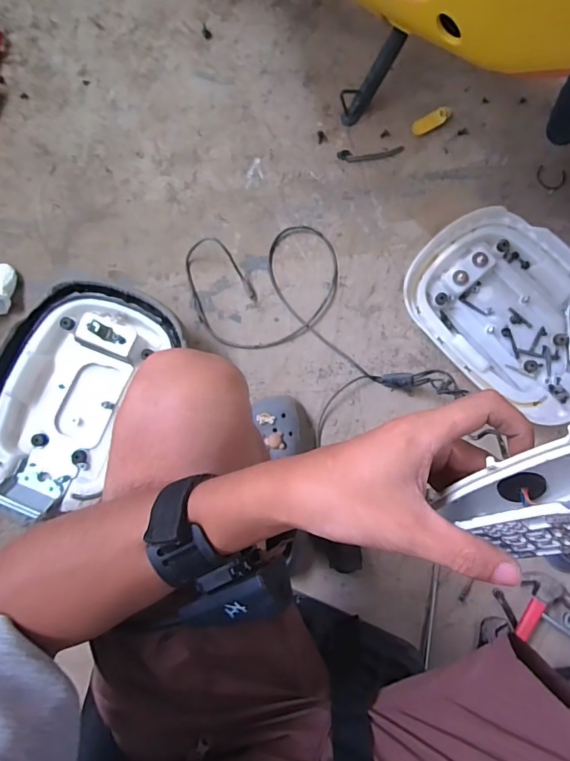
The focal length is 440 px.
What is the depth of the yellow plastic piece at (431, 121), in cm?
79.4
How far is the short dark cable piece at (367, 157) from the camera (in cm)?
79.2
